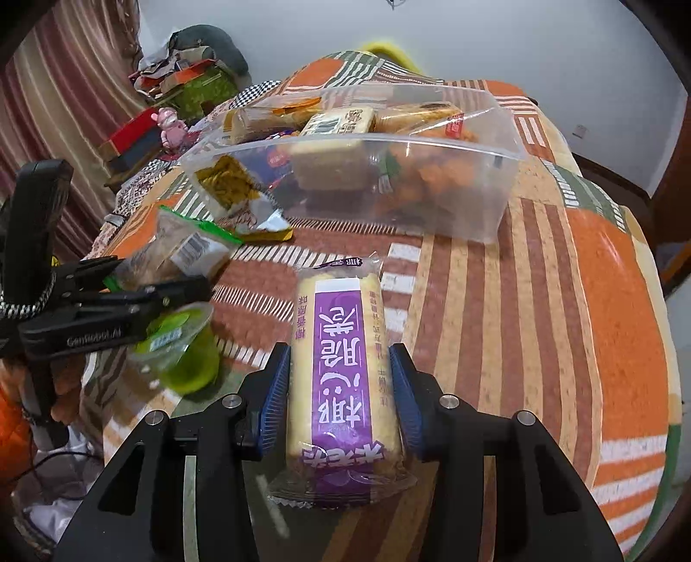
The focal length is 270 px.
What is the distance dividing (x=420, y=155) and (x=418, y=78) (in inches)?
29.77

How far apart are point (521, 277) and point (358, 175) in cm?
12.4

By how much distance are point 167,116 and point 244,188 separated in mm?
1081

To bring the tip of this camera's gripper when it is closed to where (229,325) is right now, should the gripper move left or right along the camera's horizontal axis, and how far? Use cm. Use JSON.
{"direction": "left", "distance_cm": 7.0}

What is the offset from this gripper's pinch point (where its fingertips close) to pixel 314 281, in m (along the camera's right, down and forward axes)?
(-0.013, -0.039, 0.002)

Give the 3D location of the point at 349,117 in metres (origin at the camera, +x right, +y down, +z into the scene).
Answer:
(0.009, -0.132, 0.178)

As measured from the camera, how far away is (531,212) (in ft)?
0.55

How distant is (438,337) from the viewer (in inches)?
5.18

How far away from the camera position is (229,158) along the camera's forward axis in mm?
165

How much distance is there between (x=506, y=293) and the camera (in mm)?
140

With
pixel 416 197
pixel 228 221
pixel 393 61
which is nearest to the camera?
pixel 416 197

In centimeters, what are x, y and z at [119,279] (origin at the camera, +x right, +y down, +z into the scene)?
(-17.3, -0.7, 15.9)

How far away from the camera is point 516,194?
0.18 meters

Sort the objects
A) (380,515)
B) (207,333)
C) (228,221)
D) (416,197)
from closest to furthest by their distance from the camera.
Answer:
(380,515)
(207,333)
(416,197)
(228,221)

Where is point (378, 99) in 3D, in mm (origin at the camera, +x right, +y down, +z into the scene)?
(43, -199, 230)

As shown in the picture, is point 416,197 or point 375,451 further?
point 416,197

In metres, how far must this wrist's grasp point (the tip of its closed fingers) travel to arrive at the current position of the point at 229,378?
0.07

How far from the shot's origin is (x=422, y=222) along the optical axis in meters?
0.17

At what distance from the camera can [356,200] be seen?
6.85 inches

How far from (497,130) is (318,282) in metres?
0.17

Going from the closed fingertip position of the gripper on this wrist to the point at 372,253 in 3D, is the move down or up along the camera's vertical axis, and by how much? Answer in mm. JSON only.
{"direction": "up", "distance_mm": 58}

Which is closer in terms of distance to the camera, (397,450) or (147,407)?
(397,450)

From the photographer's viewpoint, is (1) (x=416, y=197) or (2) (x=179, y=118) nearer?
(1) (x=416, y=197)

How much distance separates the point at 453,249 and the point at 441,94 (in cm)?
17.2

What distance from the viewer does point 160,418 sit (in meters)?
0.06

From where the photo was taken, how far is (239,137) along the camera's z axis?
0.20 m

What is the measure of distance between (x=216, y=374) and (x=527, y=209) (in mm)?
250
